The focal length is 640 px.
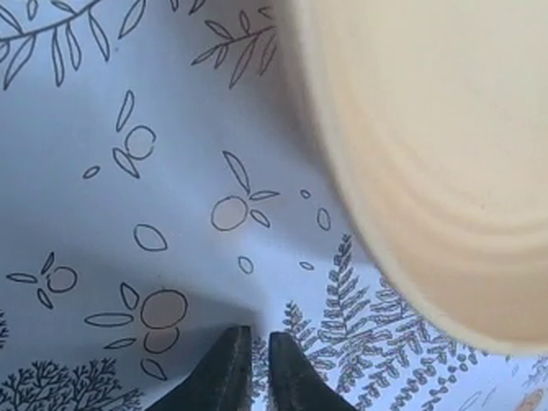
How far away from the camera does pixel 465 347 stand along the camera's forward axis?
21.9 cm

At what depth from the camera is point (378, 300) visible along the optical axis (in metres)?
0.175

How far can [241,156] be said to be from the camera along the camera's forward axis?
12.6 cm

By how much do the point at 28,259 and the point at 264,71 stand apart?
0.054 metres

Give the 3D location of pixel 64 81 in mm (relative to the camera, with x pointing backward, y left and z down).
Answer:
(-100, 32, -19)

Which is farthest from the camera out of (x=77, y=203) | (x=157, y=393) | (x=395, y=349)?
(x=395, y=349)

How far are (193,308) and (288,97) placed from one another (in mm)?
48

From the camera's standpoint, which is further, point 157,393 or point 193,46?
point 157,393

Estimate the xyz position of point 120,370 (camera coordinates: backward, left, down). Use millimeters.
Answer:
(-132, 32, 35)

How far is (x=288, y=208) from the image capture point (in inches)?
5.51

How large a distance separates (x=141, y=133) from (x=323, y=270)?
63 mm

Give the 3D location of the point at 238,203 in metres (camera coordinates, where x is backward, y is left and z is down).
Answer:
(-0.131, 0.007, 0.000)

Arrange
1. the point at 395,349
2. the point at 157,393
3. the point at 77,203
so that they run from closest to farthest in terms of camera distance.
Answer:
1. the point at 77,203
2. the point at 157,393
3. the point at 395,349

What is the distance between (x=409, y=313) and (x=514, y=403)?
0.116 meters

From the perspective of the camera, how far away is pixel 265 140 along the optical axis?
12.8 cm

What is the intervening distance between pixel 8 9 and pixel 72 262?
0.044 metres

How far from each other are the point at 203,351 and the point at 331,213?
0.141ft

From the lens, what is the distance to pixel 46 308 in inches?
4.52

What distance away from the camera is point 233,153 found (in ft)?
0.410

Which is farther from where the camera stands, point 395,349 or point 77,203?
point 395,349

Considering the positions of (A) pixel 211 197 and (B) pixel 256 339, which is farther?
(B) pixel 256 339

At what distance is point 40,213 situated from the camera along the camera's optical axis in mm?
107

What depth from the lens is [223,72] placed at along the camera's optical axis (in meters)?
0.116
